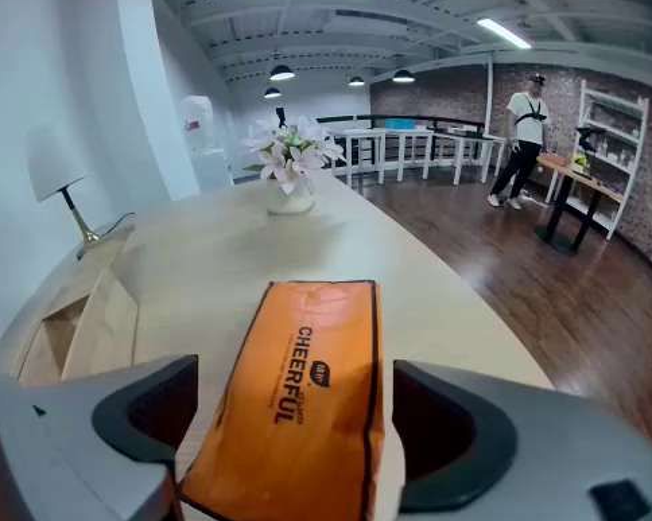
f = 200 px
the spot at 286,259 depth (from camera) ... 0.29 metres
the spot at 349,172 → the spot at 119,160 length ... 2.45 metres
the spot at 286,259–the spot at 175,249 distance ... 0.24 metres
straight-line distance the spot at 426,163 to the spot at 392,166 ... 0.51 metres
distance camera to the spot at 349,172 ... 2.59 metres
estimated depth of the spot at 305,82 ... 4.09 metres
